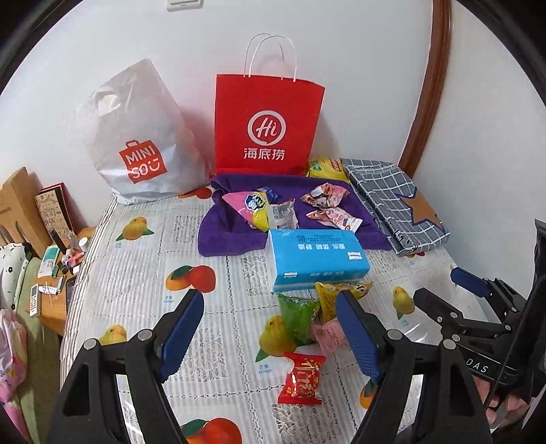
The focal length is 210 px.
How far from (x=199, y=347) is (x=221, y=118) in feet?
1.379

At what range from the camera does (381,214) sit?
443 millimetres

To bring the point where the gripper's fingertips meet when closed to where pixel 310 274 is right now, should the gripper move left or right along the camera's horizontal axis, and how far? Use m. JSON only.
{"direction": "right", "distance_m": 0.058}

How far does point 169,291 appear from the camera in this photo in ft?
0.961

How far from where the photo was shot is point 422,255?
417 mm

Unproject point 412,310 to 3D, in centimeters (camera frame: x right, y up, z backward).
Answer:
(26.7, -13.7, -30.7)

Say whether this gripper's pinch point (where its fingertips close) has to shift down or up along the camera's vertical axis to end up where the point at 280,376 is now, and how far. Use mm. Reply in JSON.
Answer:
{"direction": "down", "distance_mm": 143}

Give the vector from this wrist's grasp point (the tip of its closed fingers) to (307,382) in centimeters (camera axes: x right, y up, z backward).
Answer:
(4.5, -13.8, -7.4)

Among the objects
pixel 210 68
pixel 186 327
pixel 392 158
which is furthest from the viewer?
pixel 392 158

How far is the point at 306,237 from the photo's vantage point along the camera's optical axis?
0.324 meters

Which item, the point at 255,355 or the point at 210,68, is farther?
the point at 210,68

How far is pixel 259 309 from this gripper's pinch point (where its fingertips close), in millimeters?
179

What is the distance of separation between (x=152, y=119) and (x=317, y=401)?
508mm

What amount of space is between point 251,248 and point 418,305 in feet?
0.905

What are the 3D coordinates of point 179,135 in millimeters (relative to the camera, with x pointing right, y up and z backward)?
(-180, 204, -358)

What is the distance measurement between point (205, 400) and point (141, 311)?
160 millimetres

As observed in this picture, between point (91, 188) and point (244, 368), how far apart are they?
2.299ft

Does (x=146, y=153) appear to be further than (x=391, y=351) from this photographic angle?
Yes

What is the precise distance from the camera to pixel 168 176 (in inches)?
15.77

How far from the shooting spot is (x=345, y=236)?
1.116 feet

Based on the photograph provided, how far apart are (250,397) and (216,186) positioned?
16.74 inches

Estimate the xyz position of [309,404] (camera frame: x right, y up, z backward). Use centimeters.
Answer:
(5.0, -21.0, -19.8)

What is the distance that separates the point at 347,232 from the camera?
351 mm

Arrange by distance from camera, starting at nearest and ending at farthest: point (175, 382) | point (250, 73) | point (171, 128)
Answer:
1. point (175, 382)
2. point (171, 128)
3. point (250, 73)

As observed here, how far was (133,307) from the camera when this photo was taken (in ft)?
0.854

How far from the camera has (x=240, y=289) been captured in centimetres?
31.5

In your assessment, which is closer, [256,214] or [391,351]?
[391,351]
